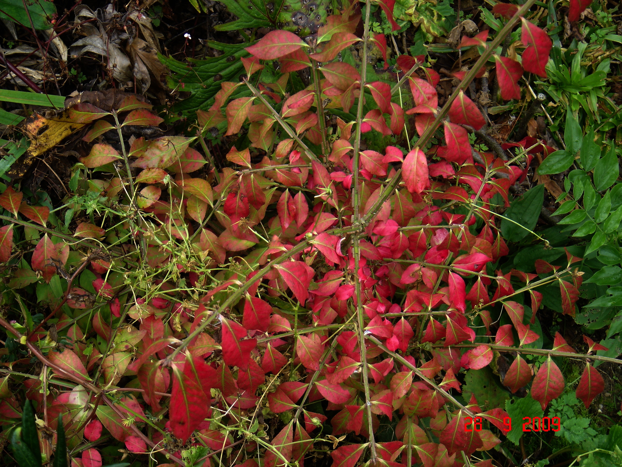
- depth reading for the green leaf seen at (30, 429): 44.3 cm
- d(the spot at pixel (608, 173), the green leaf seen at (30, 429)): 69.0 cm
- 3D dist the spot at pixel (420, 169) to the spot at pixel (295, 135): 17.7 cm
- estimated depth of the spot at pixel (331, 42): 49.0 cm
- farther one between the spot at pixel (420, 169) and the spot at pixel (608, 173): The spot at pixel (608, 173)
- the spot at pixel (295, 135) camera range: 59.3 cm
